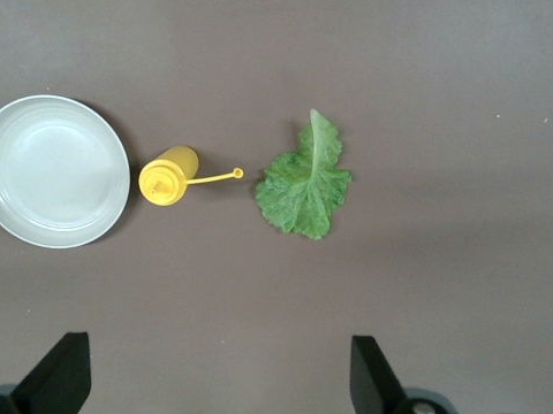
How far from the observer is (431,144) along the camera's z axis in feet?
1.963

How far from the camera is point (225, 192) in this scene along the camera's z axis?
59.5 centimetres

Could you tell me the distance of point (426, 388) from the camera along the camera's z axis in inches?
27.34

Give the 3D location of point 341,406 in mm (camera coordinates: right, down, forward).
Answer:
(97, 301, 693)

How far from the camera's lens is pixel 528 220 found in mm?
636

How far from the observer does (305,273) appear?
0.633 m

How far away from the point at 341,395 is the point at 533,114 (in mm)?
481

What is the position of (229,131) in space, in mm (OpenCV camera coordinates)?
(-61, -99, 575)

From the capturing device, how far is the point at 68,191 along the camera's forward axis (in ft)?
1.881

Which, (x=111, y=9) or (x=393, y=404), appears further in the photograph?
(x=111, y=9)

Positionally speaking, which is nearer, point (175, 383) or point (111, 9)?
point (111, 9)

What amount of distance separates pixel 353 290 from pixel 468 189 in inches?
8.30

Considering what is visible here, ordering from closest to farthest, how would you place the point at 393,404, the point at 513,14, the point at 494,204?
the point at 393,404, the point at 513,14, the point at 494,204

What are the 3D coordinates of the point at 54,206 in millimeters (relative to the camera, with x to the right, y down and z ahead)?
(-295, -1, 577)

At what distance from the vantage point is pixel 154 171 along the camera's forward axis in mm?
429

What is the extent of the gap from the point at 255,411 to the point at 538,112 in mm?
583

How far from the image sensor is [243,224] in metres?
0.609

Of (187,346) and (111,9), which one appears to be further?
(187,346)

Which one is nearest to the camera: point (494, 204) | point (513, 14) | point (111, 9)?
point (111, 9)

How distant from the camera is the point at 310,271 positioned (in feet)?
2.078

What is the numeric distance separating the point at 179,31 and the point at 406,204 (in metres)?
0.375

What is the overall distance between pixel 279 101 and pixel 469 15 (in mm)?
262

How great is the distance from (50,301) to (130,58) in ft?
1.172
